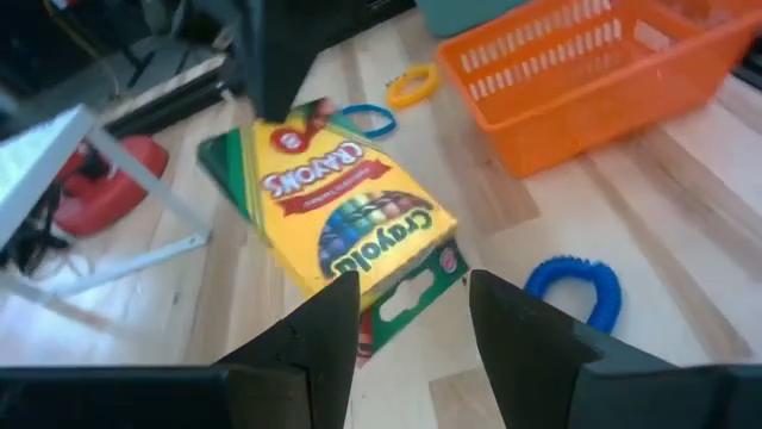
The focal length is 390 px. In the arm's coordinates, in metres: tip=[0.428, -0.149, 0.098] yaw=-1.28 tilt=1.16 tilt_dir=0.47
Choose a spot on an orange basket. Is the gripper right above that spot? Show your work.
Orange basket: at (578, 70)
Spot straight below the gripper: (490, 405)
Offset right in the picture ≈ 0.112 m
Offset up in the picture ≈ 0.222 m
Picture right, in the arm's axes = (cos(yaw), sin(yaw)) = (cos(-1.28), sin(-1.28)) = (0.287, -0.958)
Picture up, in the arm's axes = (-sin(yaw), cos(yaw)) = (0.958, 0.287)
Move = offset right · picture right + offset up · picture up = 0.112 · (0.287, -0.958) + 0.222 · (0.958, 0.287) = (0.245, -0.044) m
New position = tip + move = (0.428, -0.149) + (0.245, -0.044) = (0.673, -0.193) m
Length of the move = √(0.245² + (-0.044)²) = 0.249 m
Lined up (within 0.02 m)? 0.249 ≥ 0.02, so no
